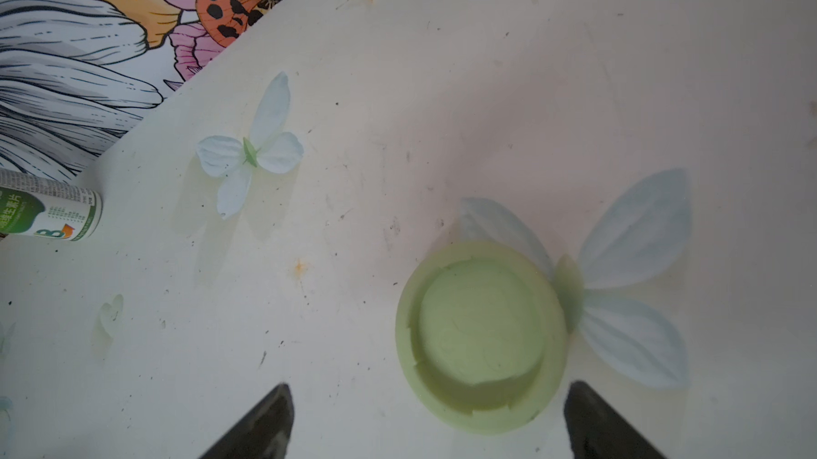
From the camera's view, is it untrue that the pale green round lid is not to the left of the printed butterfly?
no
Comparing closeness to the camera, which of these claims is a mistake: the pale green round lid is nearer or the printed butterfly is nearer?
the printed butterfly is nearer
Reading the scene left to right like a line of text, which comes first, the pale green round lid or the printed butterfly?
the printed butterfly
A caption banner slides in from one edge of the photo. From which edge, top or bottom, must it come to cover the pale green round lid before the printed butterfly?
bottom
Which would a lidar pulse from the camera bounce back from later: the printed butterfly or the pale green round lid?
the printed butterfly
